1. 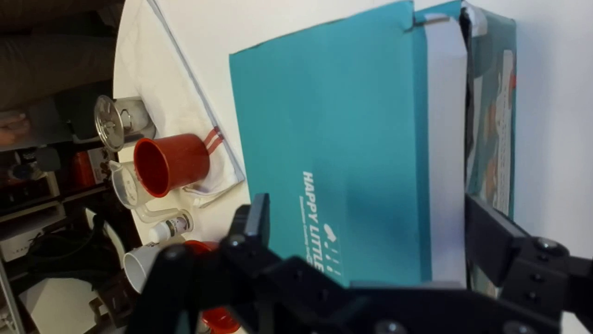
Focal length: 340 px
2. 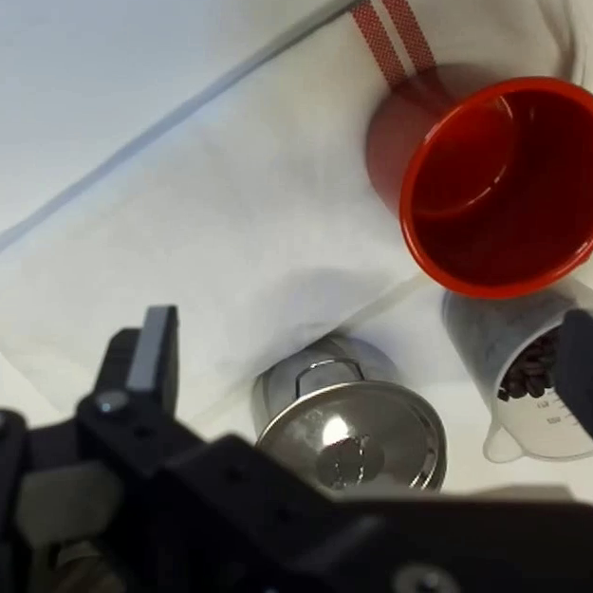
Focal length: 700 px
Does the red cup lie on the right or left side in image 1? Left.
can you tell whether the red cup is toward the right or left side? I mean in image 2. Right.
